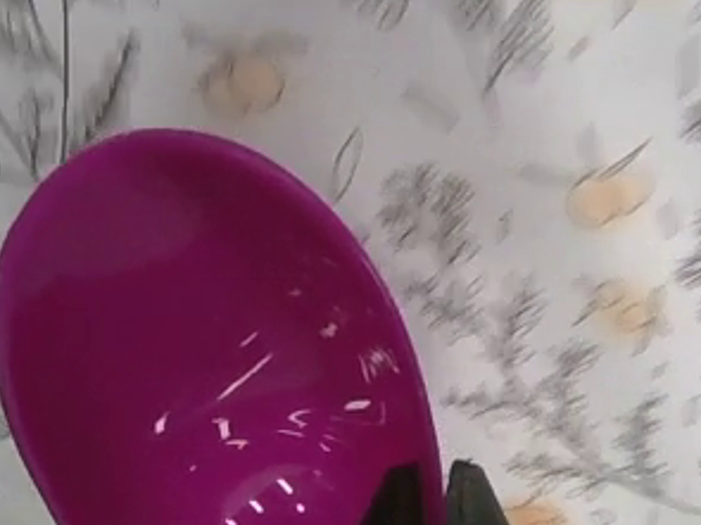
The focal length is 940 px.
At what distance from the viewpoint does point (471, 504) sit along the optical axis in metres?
0.117

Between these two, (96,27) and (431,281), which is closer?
(96,27)

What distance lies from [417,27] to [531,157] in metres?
0.032

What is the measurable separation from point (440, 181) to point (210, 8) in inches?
1.94

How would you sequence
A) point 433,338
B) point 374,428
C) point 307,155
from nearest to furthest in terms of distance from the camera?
point 374,428 → point 307,155 → point 433,338

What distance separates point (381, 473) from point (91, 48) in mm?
83

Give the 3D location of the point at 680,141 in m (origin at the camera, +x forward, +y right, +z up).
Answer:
(0.169, 0.061, 0.022)

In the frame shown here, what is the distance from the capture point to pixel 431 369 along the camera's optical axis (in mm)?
197

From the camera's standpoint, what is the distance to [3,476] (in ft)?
0.690

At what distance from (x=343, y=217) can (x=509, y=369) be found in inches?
2.02

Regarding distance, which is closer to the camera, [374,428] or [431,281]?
[374,428]

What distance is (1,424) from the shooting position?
0.662ft

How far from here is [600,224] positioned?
0.179m

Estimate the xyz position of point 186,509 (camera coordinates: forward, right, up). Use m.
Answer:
(0.157, -0.027, -0.042)

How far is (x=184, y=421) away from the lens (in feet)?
0.501

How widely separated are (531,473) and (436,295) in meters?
0.058

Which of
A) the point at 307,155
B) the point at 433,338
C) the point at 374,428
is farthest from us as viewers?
the point at 433,338

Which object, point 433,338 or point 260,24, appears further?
point 433,338

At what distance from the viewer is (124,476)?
148 mm

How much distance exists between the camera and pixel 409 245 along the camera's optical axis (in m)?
0.180

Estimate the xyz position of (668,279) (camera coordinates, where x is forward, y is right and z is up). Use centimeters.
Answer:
(18.5, 6.5, -0.3)

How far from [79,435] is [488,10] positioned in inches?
3.63

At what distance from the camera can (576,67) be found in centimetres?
16.1
